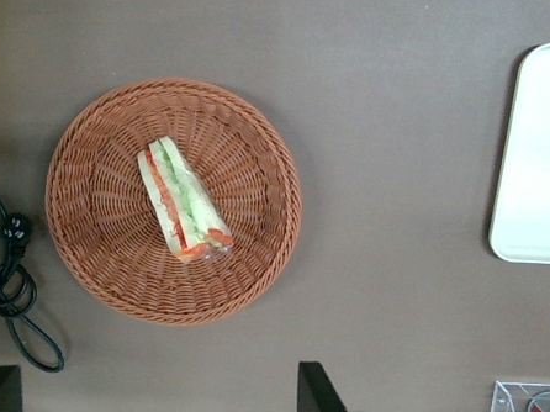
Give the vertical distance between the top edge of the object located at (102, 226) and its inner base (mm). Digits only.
42
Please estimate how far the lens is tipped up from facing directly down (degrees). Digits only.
16
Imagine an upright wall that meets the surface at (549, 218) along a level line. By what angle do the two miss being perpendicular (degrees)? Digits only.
1
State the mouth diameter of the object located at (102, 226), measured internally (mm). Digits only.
274
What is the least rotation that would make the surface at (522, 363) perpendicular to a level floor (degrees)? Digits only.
90
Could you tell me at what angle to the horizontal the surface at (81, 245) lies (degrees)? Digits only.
55
